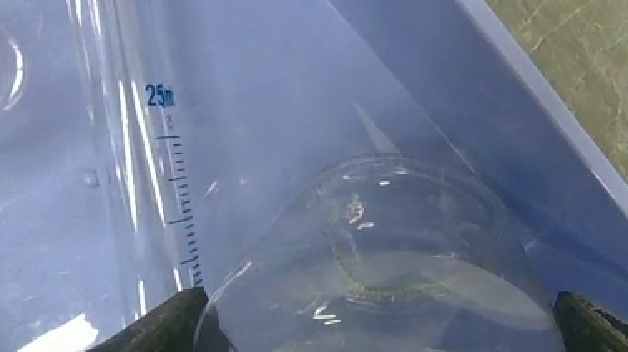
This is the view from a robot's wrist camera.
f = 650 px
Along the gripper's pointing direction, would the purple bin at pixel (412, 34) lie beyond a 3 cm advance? yes
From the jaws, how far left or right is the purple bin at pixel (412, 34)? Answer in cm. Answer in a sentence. Taken left-right from the claw, the purple bin at pixel (412, 34) is located 0.7 cm to the right.
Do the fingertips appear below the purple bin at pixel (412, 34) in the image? Yes.
